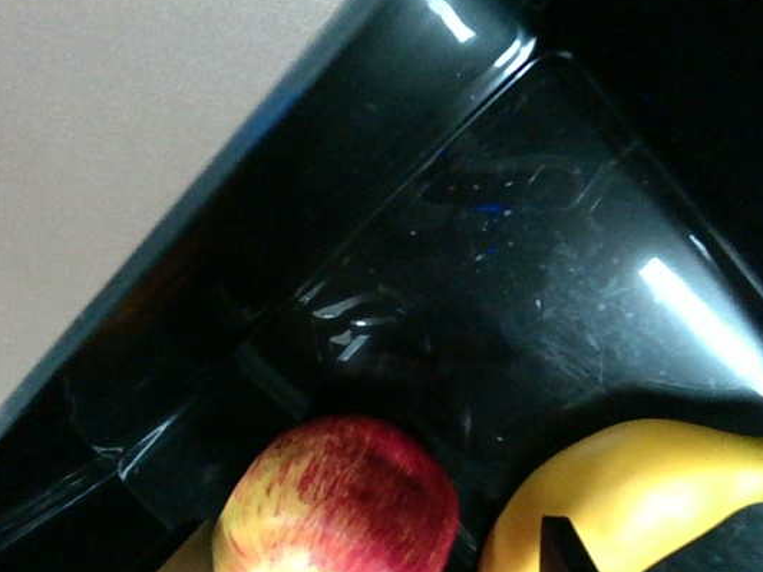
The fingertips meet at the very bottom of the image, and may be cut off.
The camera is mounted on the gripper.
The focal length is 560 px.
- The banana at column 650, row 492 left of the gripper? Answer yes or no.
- No
